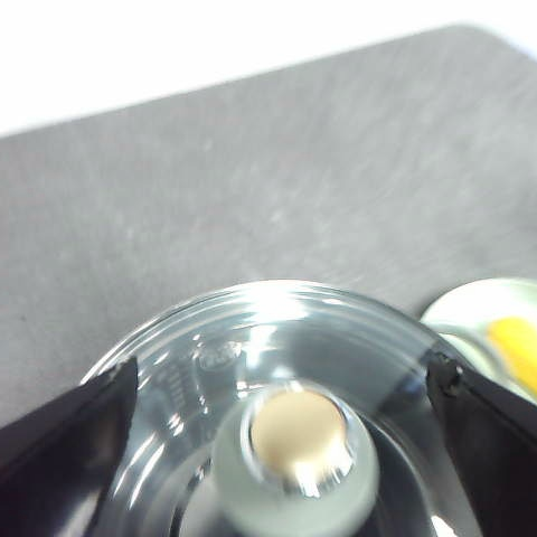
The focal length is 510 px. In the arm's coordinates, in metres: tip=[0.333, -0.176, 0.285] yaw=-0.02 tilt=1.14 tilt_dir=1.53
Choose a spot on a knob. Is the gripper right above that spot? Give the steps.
Knob: at (297, 453)
Where the gripper would land: (276, 511)
Gap right in the picture ≈ 0.008 m
Gap up in the picture ≈ 0.014 m
Picture right, in the arm's axes = (cos(yaw), sin(yaw)) = (cos(-0.02), sin(-0.02)) = (1.000, -0.020)
Picture up, in the arm's axes = (-sin(yaw), cos(yaw)) = (0.020, 1.000)
Move = gap right × picture right + gap up × picture up = 0.008 × (1.000, -0.020) + 0.014 × (0.020, 1.000) = (0.008, 0.014) m
New position = tip + move = (0.333, -0.176) + (0.008, 0.014) = (0.341, -0.162) m
Distance to move = √(0.008² + 0.014²) = 0.016 m
Lined up (within 0.02 m)? 0.016 < 0.02, so yes
